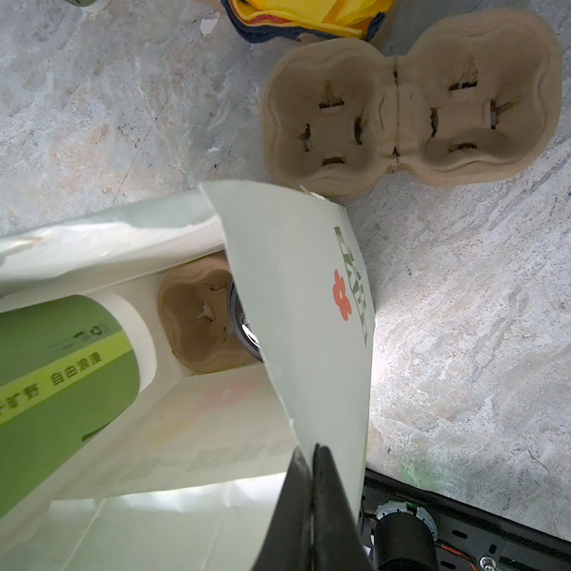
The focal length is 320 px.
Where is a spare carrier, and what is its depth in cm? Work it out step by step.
Location: (408, 109)
Endpoints: (260, 122), (561, 87)
Span in the image = sqrt((561 - 260)^2 + (122 - 87)^2) = 303 px
True span: about 22.6 cm
Depth = focal length * true span / span in the image = 320 * 22.6 / 303 = 23.9 cm
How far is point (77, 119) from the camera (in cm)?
37.2
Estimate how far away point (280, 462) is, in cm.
17.2
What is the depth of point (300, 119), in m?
0.30
